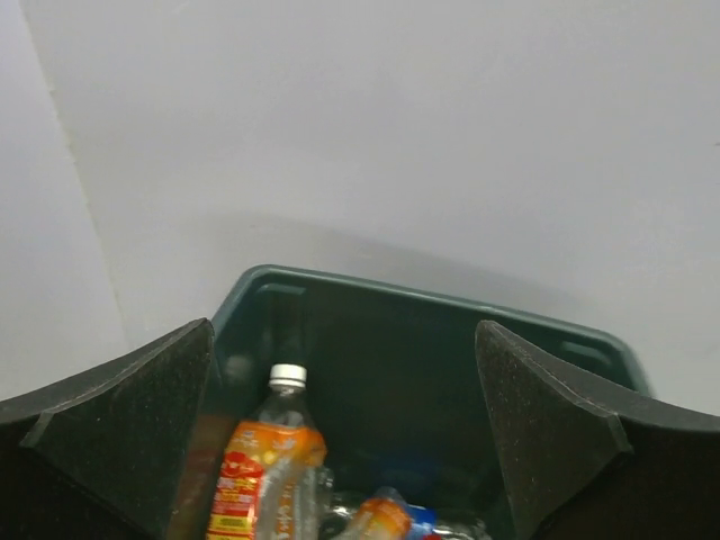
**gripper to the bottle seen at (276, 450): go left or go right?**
left

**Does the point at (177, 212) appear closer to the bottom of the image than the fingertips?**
No.

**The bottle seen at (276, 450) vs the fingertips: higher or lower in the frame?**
In the frame, the bottle seen at (276, 450) appears lower than the fingertips.

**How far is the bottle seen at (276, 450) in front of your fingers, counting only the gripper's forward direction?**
The bottle seen at (276, 450) is 33 mm ahead.

